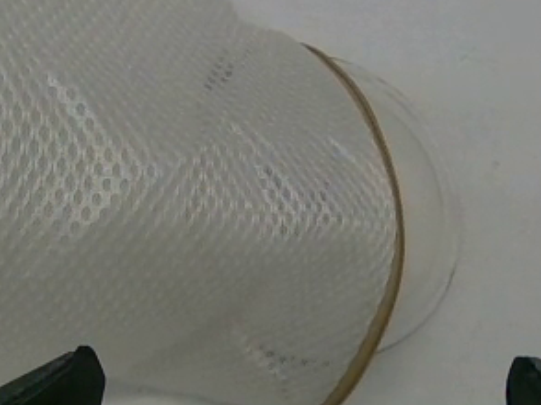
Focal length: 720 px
Question: I need to know: is the point at (x=308, y=98) nearer the camera than the point at (x=172, y=271) is?
Answer: No

Question: Find the distance between the point at (x=378, y=291) and the camera. (Unit: centimetres)
Answer: Roughly 27 centimeters

Question: Say whether the point at (x=451, y=115) is located less than 20 centimeters from the camera that shot this.
Answer: No

Question: Out of the point at (x=299, y=24) and the point at (x=345, y=245), which one is the farther away?
Answer: The point at (x=299, y=24)

Question: Compute the depth of the point at (x=43, y=393) in camera coordinates. (Unit: centimetres)
Answer: Roughly 12 centimeters

